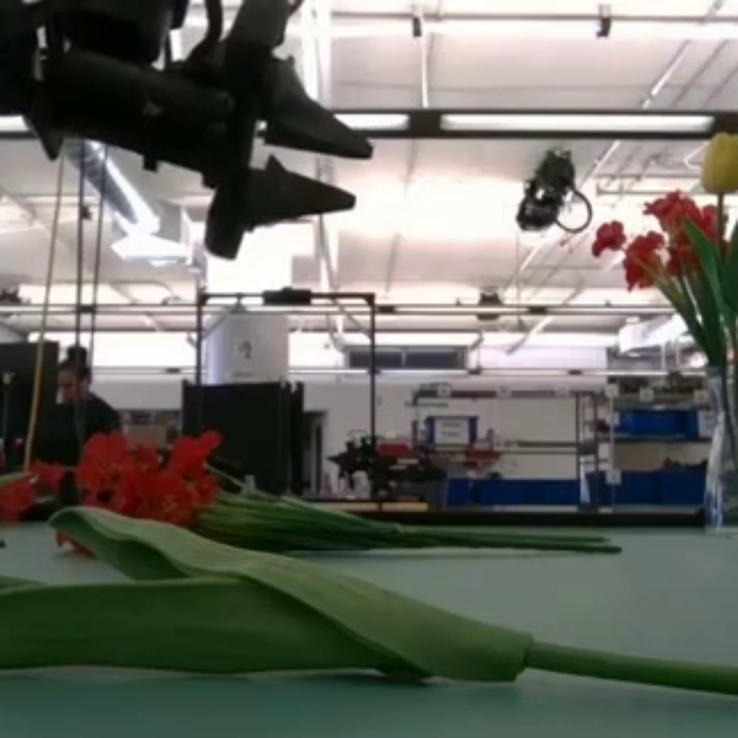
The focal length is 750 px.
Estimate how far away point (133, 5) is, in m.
0.485
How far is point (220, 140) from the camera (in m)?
0.477
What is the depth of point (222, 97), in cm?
48.5
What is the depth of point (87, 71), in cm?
47.1
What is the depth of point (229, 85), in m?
0.441
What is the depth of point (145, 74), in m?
0.478
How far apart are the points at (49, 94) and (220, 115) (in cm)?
10.9
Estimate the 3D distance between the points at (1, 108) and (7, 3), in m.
0.069
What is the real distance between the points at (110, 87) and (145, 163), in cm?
5.1
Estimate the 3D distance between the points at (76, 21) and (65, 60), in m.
0.046
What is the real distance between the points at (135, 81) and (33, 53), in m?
0.063
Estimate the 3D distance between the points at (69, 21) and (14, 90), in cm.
5.8
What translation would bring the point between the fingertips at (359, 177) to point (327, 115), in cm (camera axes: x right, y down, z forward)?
-2.2, -3.0, -3.2
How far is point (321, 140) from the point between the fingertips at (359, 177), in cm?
5.1
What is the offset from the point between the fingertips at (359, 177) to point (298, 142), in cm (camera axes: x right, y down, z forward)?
-4.1, -0.8, -4.4
